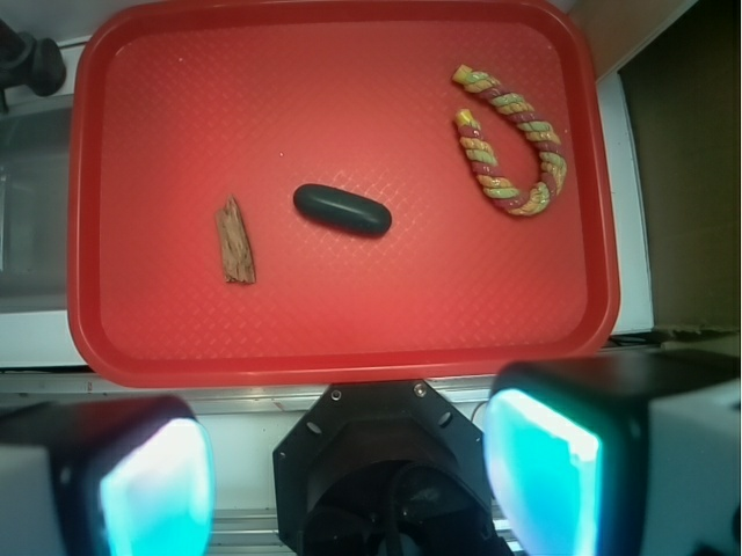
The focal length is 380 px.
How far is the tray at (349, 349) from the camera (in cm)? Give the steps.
Real size ≈ 39.8 cm
Opposite edges: (71, 194), (609, 194)
Apparent size = 609 - 71 = 538 px
Depth = focal length × real size / apparent size = 380 × 39.8 / 538 = 28.1 cm
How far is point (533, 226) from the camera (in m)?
0.287
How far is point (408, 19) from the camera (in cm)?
29.4
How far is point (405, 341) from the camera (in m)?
0.279
